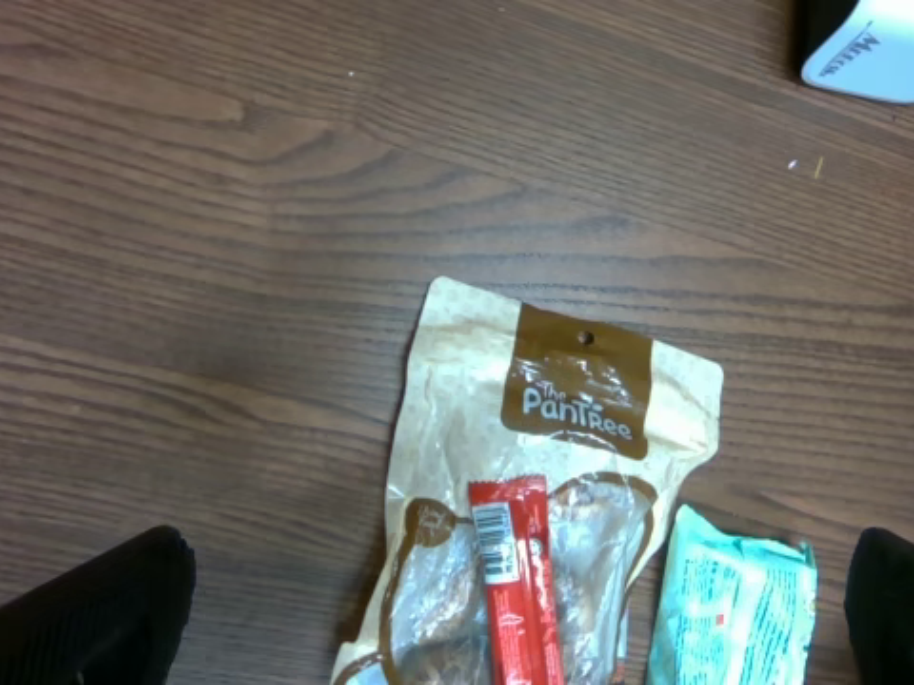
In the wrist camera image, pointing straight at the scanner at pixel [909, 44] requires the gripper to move up.
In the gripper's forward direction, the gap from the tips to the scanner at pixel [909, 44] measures 0.261 m.
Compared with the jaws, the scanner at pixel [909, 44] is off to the right.
